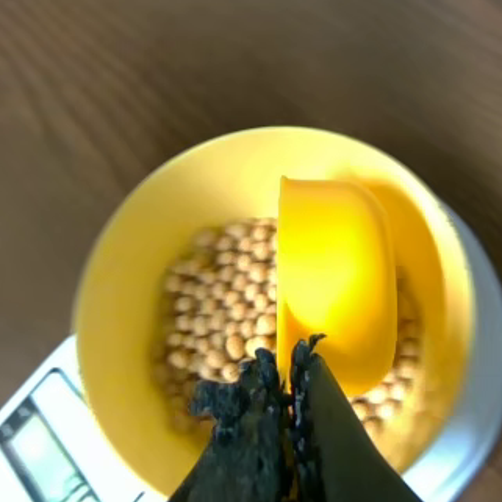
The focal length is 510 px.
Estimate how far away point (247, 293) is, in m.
0.185
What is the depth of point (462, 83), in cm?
26.6
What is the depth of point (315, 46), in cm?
29.7
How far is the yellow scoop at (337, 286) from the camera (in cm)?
12.9
